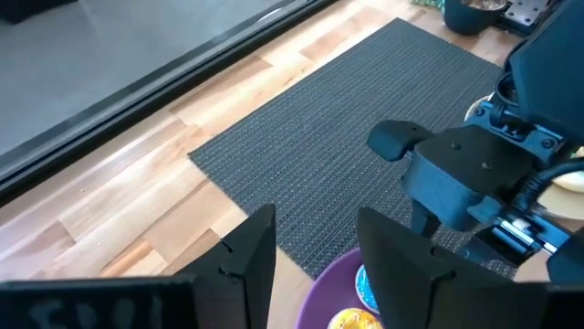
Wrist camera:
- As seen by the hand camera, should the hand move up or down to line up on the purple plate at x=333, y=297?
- Down.
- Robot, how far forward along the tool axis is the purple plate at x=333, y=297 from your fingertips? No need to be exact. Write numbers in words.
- Twelve centimetres.
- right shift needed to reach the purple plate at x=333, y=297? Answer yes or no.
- Yes.
